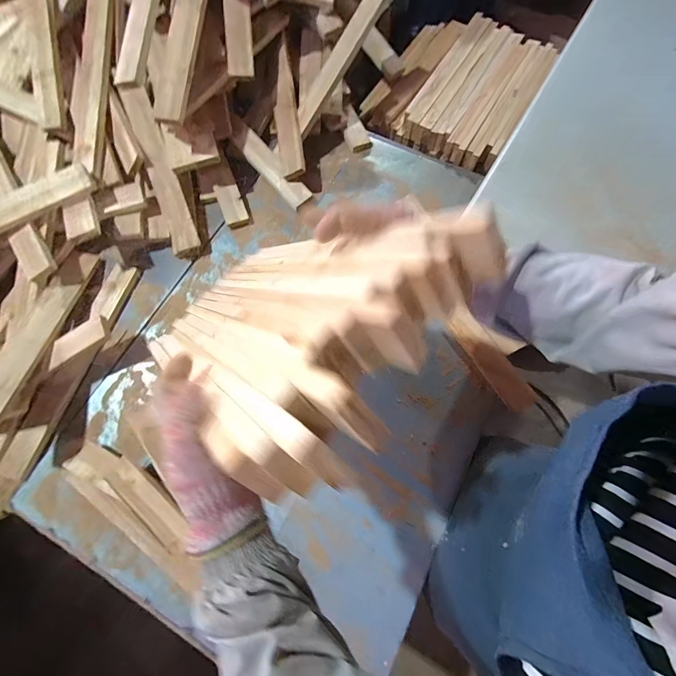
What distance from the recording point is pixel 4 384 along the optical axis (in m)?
0.58

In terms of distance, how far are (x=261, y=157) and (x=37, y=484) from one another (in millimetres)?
909

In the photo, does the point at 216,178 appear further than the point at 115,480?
Yes

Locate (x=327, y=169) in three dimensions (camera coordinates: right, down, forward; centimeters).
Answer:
(-3.2, -49.3, 92.3)

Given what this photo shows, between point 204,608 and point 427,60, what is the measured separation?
1.44 metres

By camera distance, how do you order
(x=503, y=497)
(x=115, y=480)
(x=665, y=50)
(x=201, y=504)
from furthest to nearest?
(x=665, y=50)
(x=115, y=480)
(x=503, y=497)
(x=201, y=504)

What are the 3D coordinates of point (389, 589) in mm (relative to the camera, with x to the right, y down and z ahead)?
(97, 474, 595)

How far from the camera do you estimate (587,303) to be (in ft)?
1.05

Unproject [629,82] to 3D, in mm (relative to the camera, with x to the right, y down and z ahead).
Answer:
(694, -609, 752)

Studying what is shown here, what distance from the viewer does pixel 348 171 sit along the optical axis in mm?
902

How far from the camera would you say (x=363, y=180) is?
899 mm

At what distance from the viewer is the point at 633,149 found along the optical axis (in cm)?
82.5

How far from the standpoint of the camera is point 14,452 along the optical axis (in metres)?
0.65

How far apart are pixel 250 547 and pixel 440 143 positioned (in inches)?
41.13

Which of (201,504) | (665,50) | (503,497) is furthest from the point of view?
(665,50)

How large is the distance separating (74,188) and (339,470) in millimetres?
849

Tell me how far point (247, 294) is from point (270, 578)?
34.2 centimetres

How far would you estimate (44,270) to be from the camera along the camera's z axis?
2.215 ft

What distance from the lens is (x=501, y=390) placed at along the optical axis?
2.271 feet

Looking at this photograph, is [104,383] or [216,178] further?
[216,178]

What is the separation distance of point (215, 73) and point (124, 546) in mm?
1082

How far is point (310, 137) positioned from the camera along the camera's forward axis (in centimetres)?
88.9
